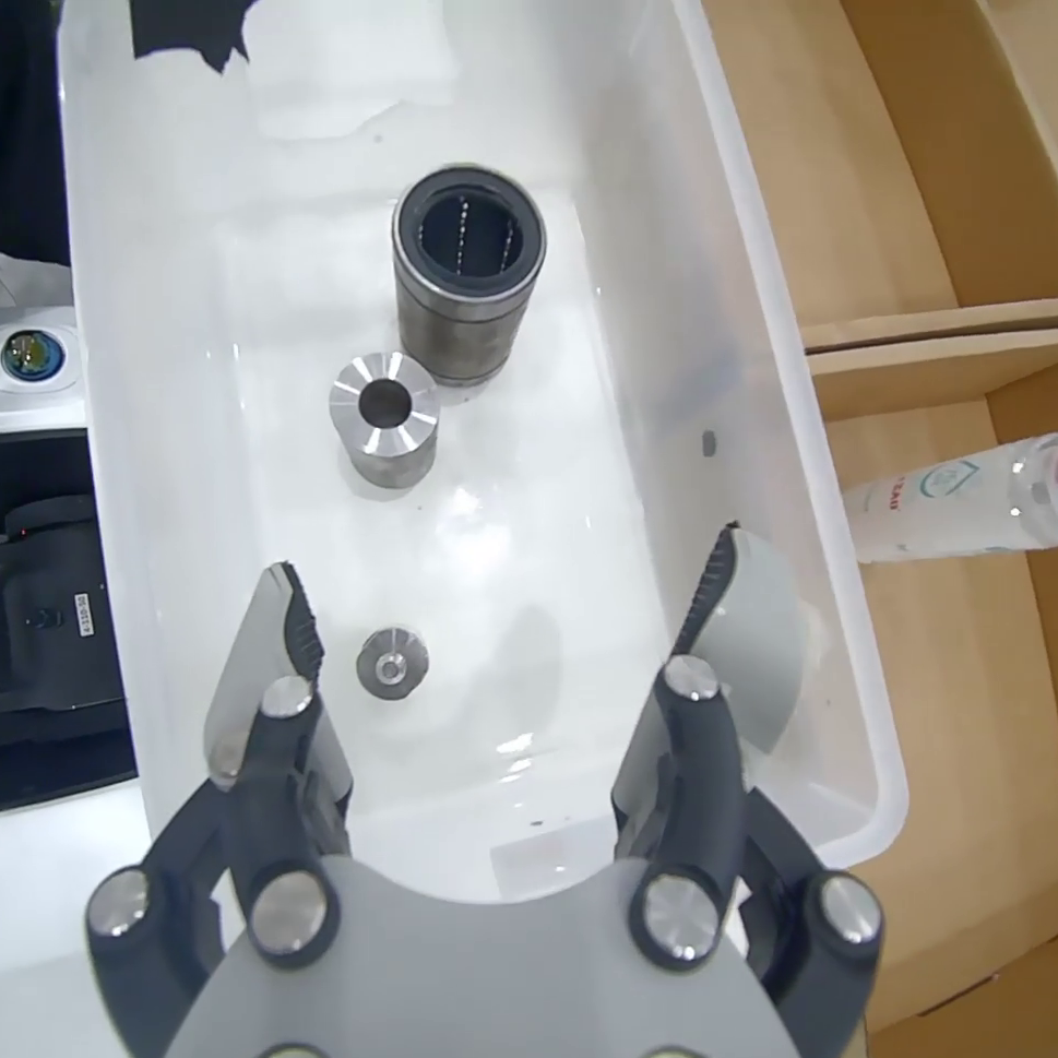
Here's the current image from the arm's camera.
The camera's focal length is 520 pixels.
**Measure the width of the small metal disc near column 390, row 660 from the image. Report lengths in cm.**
2.5 cm

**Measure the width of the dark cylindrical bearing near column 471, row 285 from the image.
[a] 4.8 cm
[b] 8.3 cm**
a

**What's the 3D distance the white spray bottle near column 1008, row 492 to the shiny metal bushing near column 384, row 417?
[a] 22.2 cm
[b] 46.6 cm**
a

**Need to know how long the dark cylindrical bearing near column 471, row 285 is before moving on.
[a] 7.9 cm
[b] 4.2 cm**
a

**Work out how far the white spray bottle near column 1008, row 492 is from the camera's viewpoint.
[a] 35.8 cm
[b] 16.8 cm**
b

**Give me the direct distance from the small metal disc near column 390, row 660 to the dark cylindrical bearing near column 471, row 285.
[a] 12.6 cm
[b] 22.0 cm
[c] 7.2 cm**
a

